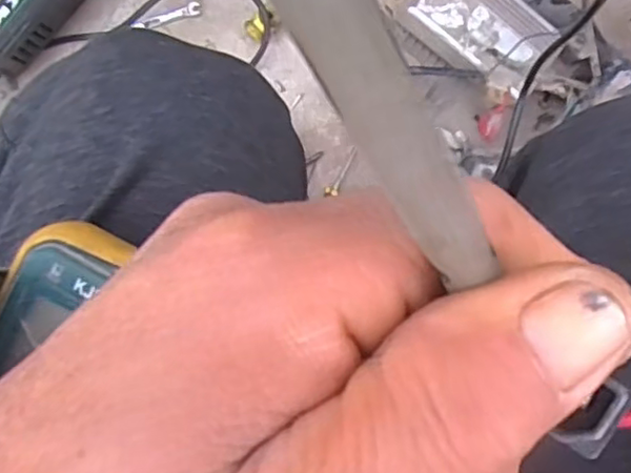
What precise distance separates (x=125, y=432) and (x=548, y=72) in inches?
24.71

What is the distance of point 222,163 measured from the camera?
9.55 inches

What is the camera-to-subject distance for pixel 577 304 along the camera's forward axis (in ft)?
0.324

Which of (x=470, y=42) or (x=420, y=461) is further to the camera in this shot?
(x=470, y=42)

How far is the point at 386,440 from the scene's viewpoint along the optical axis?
9.4cm

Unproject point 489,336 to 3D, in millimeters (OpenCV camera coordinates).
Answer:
(25, 15, 100)

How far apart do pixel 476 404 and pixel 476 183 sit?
40 mm

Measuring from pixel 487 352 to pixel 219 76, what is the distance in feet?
0.613

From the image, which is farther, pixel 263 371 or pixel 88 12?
pixel 88 12

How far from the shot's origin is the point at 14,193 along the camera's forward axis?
0.811 ft

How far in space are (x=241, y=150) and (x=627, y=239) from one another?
143mm

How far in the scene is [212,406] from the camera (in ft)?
0.303

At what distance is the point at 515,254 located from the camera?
0.118 m

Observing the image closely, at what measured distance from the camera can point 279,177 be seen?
26.2 centimetres

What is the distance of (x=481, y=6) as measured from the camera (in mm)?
614

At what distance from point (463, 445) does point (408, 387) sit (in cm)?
1.0

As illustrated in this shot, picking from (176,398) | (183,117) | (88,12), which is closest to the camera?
(176,398)

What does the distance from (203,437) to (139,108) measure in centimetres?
17.3

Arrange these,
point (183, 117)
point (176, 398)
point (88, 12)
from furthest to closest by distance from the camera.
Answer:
point (88, 12), point (183, 117), point (176, 398)

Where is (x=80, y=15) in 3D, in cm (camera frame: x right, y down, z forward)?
(-22.5, -21.2, 60.2)

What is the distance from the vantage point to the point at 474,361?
98 mm

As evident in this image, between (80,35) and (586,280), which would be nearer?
(586,280)

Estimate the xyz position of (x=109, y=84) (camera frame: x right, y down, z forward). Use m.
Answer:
(-0.079, -0.058, 0.243)
